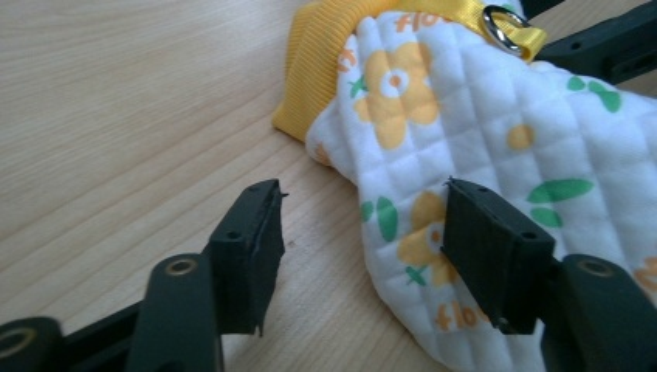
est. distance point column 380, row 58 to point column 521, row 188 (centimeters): 6
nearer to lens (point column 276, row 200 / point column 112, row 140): point column 276, row 200
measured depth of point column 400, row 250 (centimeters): 11
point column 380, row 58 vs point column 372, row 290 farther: point column 372, row 290
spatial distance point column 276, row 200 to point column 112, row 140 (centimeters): 9
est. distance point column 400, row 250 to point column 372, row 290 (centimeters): 3
